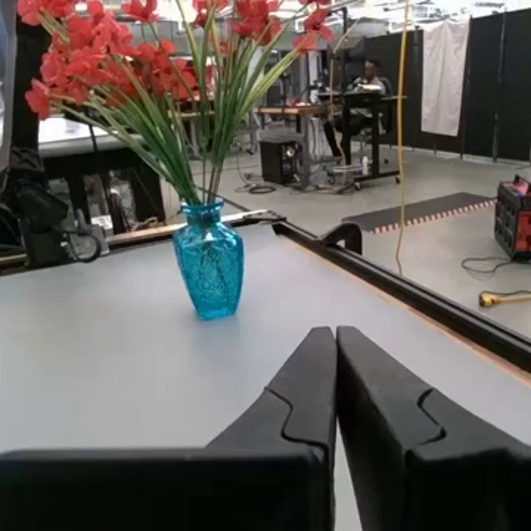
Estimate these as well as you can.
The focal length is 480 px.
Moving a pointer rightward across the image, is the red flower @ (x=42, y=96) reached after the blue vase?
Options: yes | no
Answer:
no
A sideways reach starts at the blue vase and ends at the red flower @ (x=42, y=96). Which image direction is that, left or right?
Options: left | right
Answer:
left
